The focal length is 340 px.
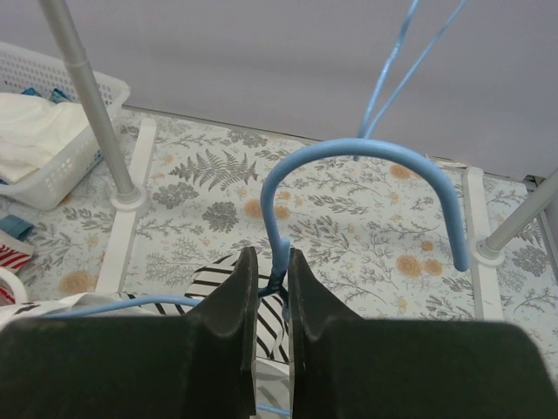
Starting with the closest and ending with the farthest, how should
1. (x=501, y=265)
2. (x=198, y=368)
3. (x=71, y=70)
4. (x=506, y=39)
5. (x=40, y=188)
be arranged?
(x=198, y=368), (x=71, y=70), (x=40, y=188), (x=506, y=39), (x=501, y=265)

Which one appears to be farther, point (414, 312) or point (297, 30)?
point (297, 30)

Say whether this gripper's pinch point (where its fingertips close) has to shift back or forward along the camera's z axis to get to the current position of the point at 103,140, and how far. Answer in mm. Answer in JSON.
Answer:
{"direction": "forward", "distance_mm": 281}

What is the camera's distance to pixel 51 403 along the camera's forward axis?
2.9 centimetres

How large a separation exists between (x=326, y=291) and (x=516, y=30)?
596 millimetres

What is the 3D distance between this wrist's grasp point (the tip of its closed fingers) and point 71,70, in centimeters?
33.9

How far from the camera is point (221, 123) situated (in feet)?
2.347

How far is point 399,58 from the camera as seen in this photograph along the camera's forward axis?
555mm

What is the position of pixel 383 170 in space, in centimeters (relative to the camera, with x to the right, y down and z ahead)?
(19.9, -8.2, 65.7)

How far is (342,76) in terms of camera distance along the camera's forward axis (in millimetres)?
597

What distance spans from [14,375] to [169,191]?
1.900 ft

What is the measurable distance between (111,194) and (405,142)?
56.1cm

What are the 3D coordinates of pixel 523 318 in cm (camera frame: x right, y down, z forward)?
(36.7, 15.7, 50.8)

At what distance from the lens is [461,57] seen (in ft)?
1.766

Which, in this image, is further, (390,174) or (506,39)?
(390,174)

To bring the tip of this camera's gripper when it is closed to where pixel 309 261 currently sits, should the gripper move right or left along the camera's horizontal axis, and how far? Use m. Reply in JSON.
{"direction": "right", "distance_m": 0.047}

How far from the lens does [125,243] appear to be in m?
0.499

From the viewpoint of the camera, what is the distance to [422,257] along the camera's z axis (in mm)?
553

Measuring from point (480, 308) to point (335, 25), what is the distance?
1.580ft

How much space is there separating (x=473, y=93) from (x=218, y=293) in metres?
0.644

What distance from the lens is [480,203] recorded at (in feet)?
1.995

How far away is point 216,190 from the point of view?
0.594 m

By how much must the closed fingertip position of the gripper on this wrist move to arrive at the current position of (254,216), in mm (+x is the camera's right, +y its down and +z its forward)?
(-40, -15, 422)

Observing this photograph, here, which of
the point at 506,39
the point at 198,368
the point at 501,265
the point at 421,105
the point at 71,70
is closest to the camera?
the point at 198,368

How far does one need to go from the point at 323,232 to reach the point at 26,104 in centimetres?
57.8

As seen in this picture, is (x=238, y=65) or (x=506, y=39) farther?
(x=238, y=65)

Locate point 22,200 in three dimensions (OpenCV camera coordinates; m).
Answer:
(-0.381, -0.019, 0.502)
